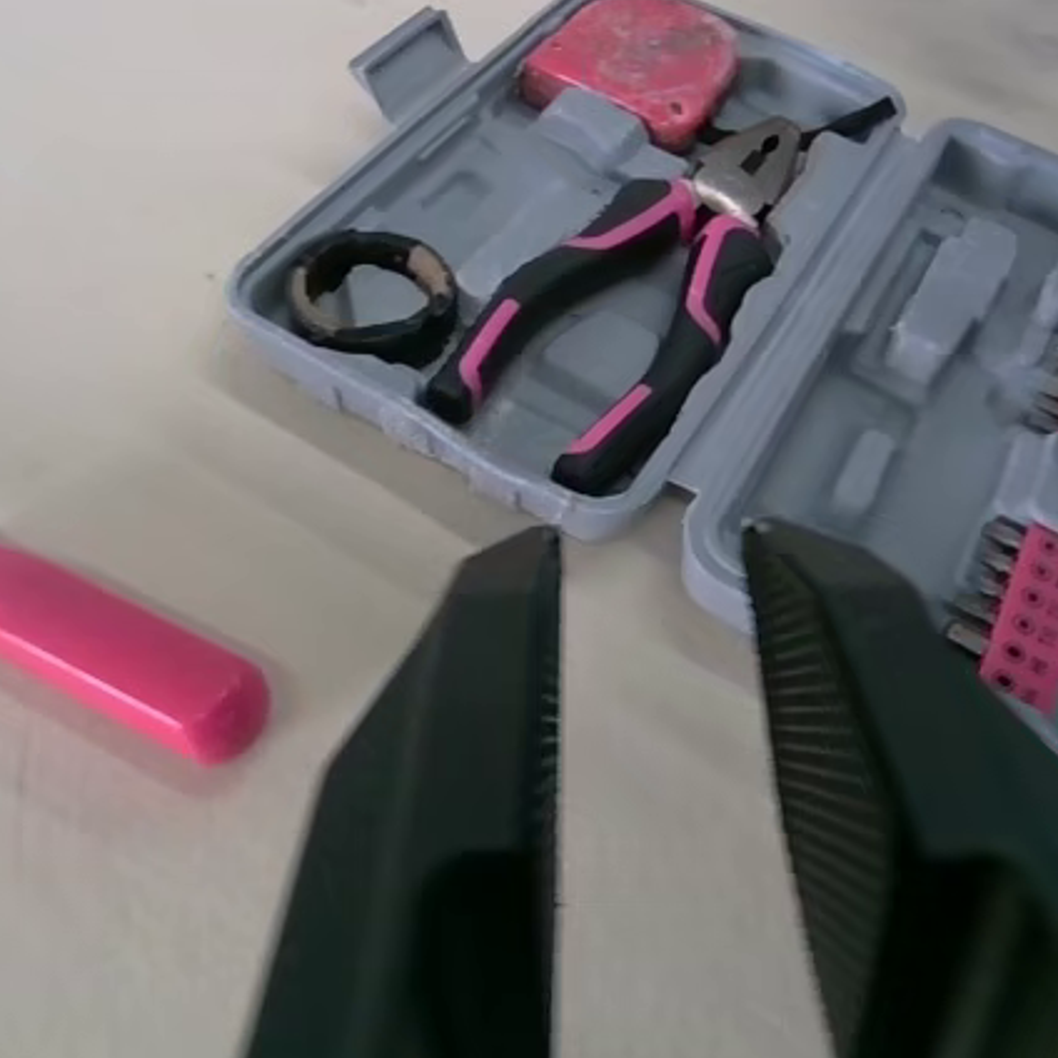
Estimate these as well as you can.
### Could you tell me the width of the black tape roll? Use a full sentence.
A gripper closing on the black tape roll needs an opening of about 4.4 cm.

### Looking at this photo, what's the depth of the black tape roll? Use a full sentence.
The estimated depth of the black tape roll from the camera is 25.1 cm.

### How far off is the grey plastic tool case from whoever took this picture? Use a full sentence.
Along the camera's viewing axis, the grey plastic tool case is 25.0 cm out.

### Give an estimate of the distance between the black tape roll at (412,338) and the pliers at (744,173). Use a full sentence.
A string stretched from the black tape roll at (412,338) to the pliers at (744,173) would measure 11.9 cm.

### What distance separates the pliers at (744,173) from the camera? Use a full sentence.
The estimated depth of the pliers at (744,173) from the camera is 29.7 cm.

